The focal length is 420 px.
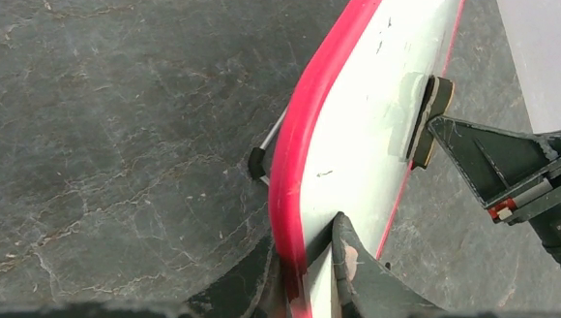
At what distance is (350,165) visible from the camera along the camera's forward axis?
0.151 meters

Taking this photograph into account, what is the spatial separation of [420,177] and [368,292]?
0.424 metres

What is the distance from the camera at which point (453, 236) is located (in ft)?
1.628

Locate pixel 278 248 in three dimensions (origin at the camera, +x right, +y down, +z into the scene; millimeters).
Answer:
(0, 23, 109)

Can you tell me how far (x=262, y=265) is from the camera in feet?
0.321

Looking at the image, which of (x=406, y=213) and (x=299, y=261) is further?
(x=406, y=213)

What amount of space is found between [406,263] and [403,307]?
387 millimetres

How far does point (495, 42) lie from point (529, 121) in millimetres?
160

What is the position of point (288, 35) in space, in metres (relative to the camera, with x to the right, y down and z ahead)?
(0.009, -0.115, 0.395)

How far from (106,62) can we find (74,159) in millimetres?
69

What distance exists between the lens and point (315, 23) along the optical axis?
0.422 m

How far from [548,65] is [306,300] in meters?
0.786

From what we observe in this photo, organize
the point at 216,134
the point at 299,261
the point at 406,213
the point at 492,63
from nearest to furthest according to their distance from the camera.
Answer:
the point at 299,261 → the point at 216,134 → the point at 406,213 → the point at 492,63

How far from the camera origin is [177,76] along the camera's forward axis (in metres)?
0.317

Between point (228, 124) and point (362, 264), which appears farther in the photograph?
point (228, 124)

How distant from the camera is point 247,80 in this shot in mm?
354

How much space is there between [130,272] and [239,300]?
21.3 cm

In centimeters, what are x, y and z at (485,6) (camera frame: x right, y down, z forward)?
(35.4, -26.3, 70.1)

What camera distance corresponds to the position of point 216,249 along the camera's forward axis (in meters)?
0.305

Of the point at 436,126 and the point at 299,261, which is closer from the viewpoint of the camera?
the point at 299,261

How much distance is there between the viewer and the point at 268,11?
386 millimetres

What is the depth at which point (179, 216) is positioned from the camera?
0.965 ft

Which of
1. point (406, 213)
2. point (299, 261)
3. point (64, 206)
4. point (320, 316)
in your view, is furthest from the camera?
point (406, 213)
